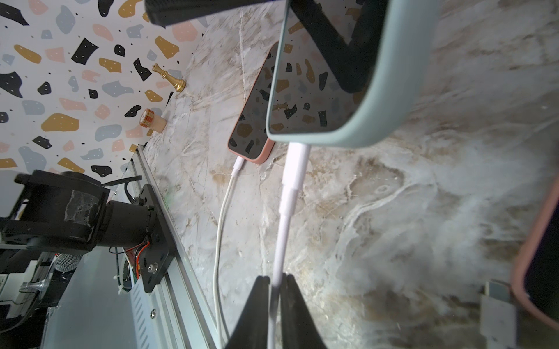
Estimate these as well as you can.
To land the fingertips on the phone at (249, 142), translate the gripper 0.032m left, 0.016m up and 0.155m forward.
